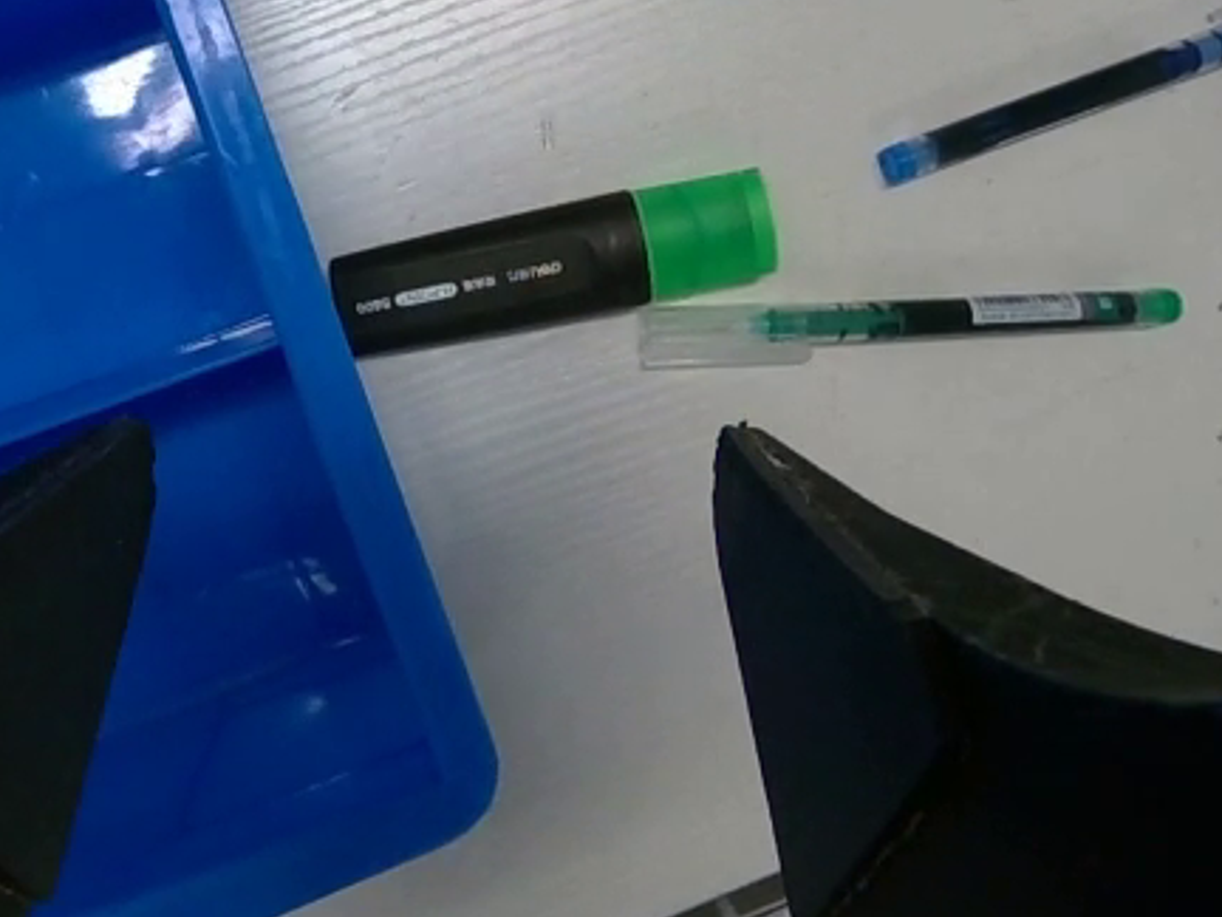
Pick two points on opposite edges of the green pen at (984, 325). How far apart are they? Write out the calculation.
Actual size ≈ 14.1 cm
Edges: (642, 338), (1176, 318)
Size in pixels = √((1176 − 642)² + (338 − 318)²) = 534 px
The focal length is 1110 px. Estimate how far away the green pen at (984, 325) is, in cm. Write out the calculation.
Distance from the camera = focal length × actual size ÷ size in pixels = 1110 × 14.1 ÷ 534 = 29.3 cm
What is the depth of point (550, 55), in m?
0.27
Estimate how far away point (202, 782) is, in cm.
21.6
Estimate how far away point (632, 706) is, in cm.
28.3
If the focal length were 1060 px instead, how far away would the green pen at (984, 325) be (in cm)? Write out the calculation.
Distance from the camera = focal length × actual size ÷ size in pixels = 1060 × 14.1 ÷ 534 = 28.0 cm
